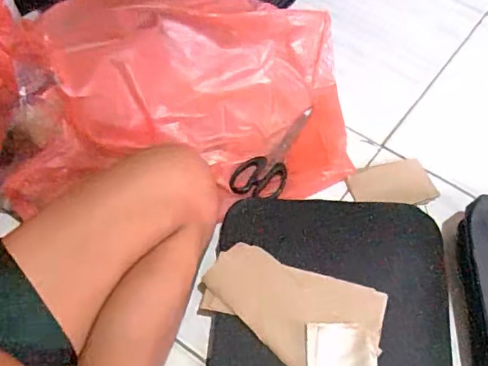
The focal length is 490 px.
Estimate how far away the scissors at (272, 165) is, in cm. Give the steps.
Edges: (228, 181), (309, 115)
Actual size across the view ≈ 15.1 cm
Size in pixels = √((309 - 228)² + (181 - 115)²) = 104 px
Distance = focal length · actual size / size in pixels = 490 · 15.1 / 104 = 71.1 cm
